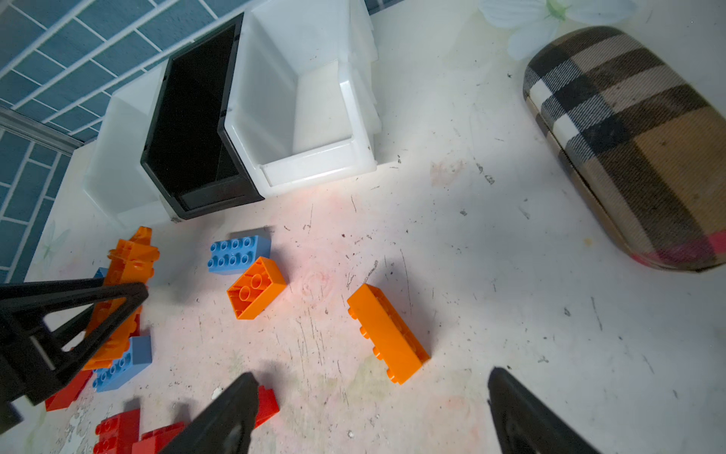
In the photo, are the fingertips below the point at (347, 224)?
yes
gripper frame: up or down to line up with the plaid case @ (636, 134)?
up
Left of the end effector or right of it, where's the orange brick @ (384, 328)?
right
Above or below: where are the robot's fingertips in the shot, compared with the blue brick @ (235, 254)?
below
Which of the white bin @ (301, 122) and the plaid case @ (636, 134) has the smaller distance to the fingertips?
the plaid case
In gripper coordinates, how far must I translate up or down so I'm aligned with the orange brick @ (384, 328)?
4.3 centimeters down
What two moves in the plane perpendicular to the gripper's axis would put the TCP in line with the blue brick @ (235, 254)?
13.8 centimeters left, then 4.7 centimeters down
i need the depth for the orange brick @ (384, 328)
around 17.4 centimeters
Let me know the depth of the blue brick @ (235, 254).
around 26.5 centimeters
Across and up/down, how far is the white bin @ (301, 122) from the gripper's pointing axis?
8.1 centimeters left, then 6.5 centimeters up
